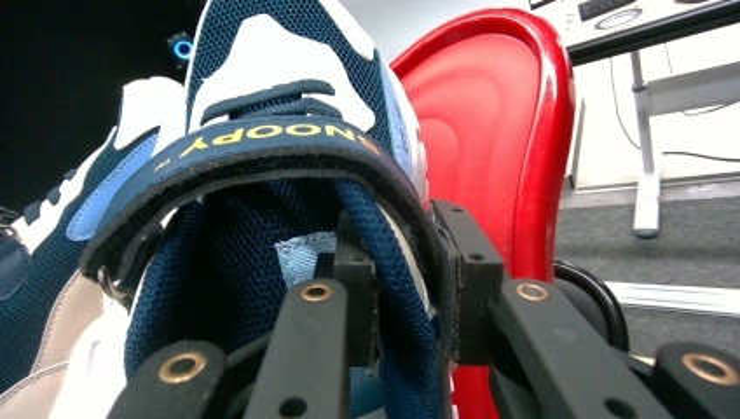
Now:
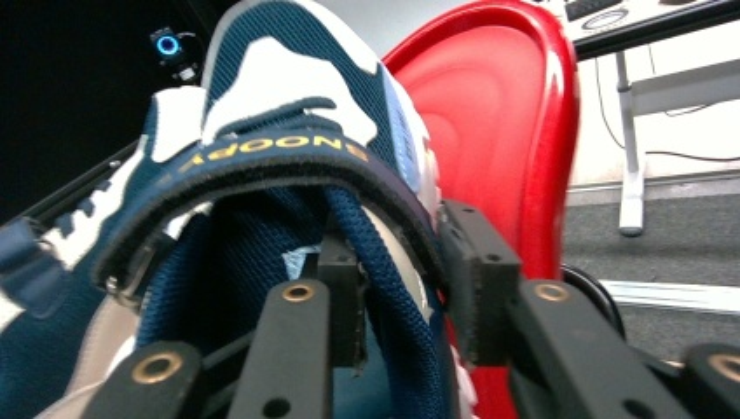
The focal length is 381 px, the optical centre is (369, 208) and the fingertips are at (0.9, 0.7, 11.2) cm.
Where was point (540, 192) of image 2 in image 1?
[533, 193]
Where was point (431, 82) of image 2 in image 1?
[434, 89]
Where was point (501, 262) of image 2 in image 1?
[483, 262]
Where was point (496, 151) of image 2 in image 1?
[494, 154]
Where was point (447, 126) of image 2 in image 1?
[449, 130]
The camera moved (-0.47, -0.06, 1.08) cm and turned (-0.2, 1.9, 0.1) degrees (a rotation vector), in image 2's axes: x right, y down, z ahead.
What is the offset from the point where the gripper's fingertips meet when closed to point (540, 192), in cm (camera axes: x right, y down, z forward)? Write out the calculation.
In image 1: (533, 193)
Lens distortion: small
Corrected for the turn = (533, 193) rotated by (0.2, -1.9, -0.1) degrees = (518, 192)
Disparity in x = 518 - 540 = -22 px
Pixels from centre = 518 - 369 = 149 px
Depth = (focal length * move right - pixels from centre * move ahead) / disparity = (381 * (-0.47) - 149 * 1.08) / (-22) = (-179.07 - 160.92) / (-22) = -339.99 / (-22) = 15.5 cm
Right of the camera = (x - centre x) * depth / focal length = (540 - 369) * 15.5 / 381 = 7.0 cm
Down from the camera = (y - centre y) * depth / focal length = (192 - 208) * 15.5 / 381 = -0.7 cm
From the fingertips = (right, down, depth) - fingertips = (7.0, -0.7, 15.5) - (0.9, 0.7, 11.2) = (6.1, -1.4, 4.3) cm
Between the fingers? no
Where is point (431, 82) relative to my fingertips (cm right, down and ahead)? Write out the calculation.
In image 1: (434, 89)
Lens distortion: small
Corrected for the turn = (434, 89) rotated by (0.2, -1.9, -0.1) degrees = (421, 88)
Disparity in x = 421 - 431 = -10 px
Pixels from centre = 421 - 369 = 52 px
Depth = (focal length * move right - pixels from centre * move ahead) / disparity = (381 * (-0.47) - 52 * 1.08) / (-10) = (-179.07 - 56.16) / (-10) = -235.23 / (-10) = 23.5 cm
Right of the camera = (x - centre x) * depth / focal length = (431 - 369) * 23.5 / 381 = 3.8 cm
Down from the camera = (y - centre y) * depth / focal length = (82 - 208) * 23.5 / 381 = -7.8 cm
From the fingertips = (right, down, depth) - fingertips = (3.8, -7.8, 23.5) - (0.9, 0.7, 11.2) = (2.9, -8.5, 12.3) cm
Between the fingers? no
